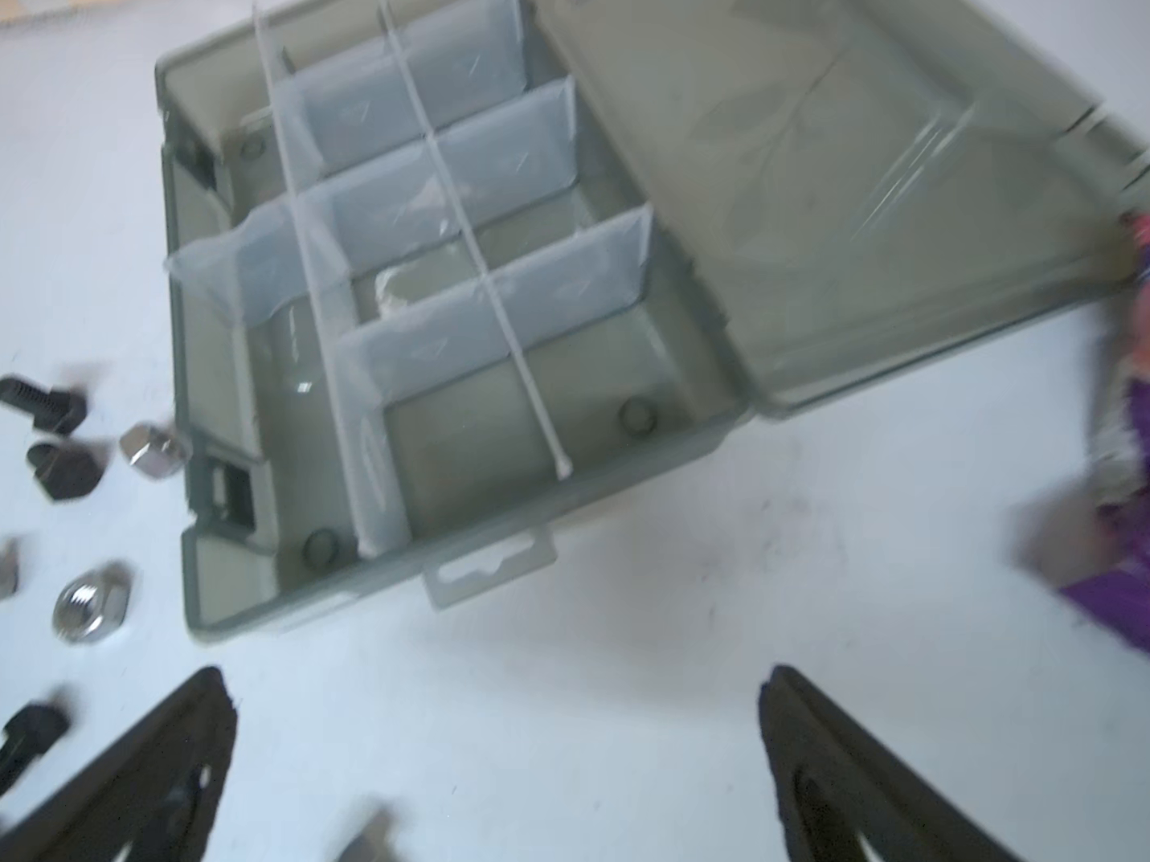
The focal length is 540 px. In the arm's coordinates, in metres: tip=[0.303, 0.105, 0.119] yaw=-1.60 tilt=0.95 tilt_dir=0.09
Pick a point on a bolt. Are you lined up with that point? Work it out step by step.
Bolt: at (56, 407)
Going straight down, the gripper lands at: (542, 690)
Offset right in the picture ≈ -0.231 m
Offset up in the picture ≈ 0.116 m
Picture right, in the arm's axes = (cos(yaw), sin(yaw)) = (cos(-1.60), sin(-1.60)) = (-0.029, -1.000)
Picture up, in the arm's axes = (-sin(yaw), cos(yaw)) = (1.000, -0.029)
Move = offset right × picture right + offset up × picture up = -0.231 × (-0.029, -1.000) + 0.116 × (1.000, -0.029) = (0.123, 0.228) m
New position = tip + move = (0.303, 0.105) + (0.123, 0.228) = (0.426, 0.333) m
Distance to move = √(0.123² + 0.228²) = 0.259 m
Lined up (within 0.02 m)? 0.259 ≥ 0.02, so no
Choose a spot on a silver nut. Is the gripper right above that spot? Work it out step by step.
Silver nut: at (94, 601)
Going straight down, the gripper lands at: (542, 690)
Offset right in the picture ≈ -0.191 m
Offset up in the picture ≈ 0.032 m
Picture right, in the arm's axes = (cos(yaw), sin(yaw)) = (cos(-1.60), sin(-1.60)) = (-0.029, -1.000)
Picture up, in the arm's axes = (-sin(yaw), cos(yaw)) = (1.000, -0.029)
Move = offset right × picture right + offset up × picture up = -0.191 × (-0.029, -1.000) + 0.032 × (1.000, -0.029) = (0.038, 0.190) m
New position = tip + move = (0.303, 0.105) + (0.038, 0.190) = (0.341, 0.295) m
Distance to move = √(0.038² + 0.190²) = 0.194 m
Lined up (within 0.02 m)? 0.194 ≥ 0.02, so no
